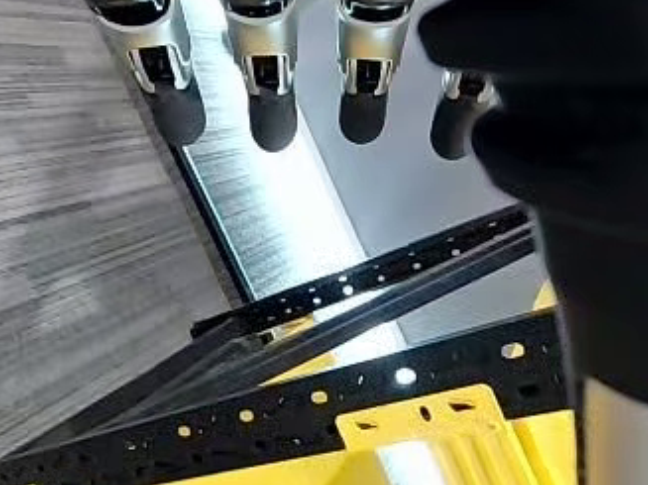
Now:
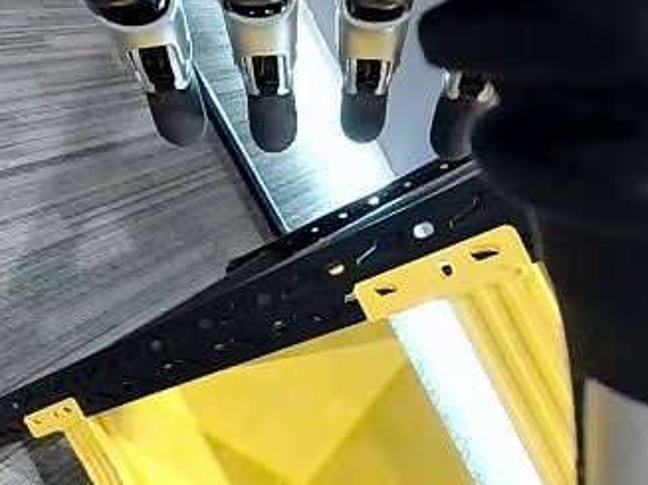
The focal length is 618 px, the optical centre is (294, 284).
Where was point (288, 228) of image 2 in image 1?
[255, 294]
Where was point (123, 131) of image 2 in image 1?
[98, 189]
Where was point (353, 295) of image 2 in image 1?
[334, 425]
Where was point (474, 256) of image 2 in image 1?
[452, 407]
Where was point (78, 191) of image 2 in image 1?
[47, 250]
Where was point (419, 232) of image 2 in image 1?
[401, 378]
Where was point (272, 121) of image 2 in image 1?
on the gripper
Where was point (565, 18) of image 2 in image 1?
on the gripper
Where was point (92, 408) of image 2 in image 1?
out of view
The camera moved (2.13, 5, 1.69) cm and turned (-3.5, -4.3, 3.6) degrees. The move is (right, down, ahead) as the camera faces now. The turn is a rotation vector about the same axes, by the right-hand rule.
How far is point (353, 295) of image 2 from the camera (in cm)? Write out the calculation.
Match in image 1: (334, 425)
Lens distortion: small
With the camera's turn undone = (334, 425) rotated by (3.5, 4.3, -3.6) degrees = (388, 383)
Shift in y = 383 − 295 = 88 px
Pixels from centre = 383 − 284 = 99 px
Depth = (focal length × move down − pixels from centre × move ahead) ÷ shift = (618 × 5 − 99 × 1.69) ÷ 88 = (3090 − 167.31) ÷ 88 = 2922.69 ÷ 88 = 33.2 cm
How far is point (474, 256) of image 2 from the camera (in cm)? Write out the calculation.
Match in image 1: (452, 407)
Lens distortion: small
With the camera's turn undone = (452, 407) rotated by (3.5, 4.3, -3.6) degrees = (507, 359)
Shift in y = 359 − 256 = 103 px
Pixels from centre = 359 − 284 = 75 px
Depth = (focal length × move down − pixels from centre × move ahead) ÷ shift = (618 × 5 − 75 × 1.69) ÷ 103 = (3090 − 126.75) ÷ 103 = 2963.25 ÷ 103 = 28.8 cm
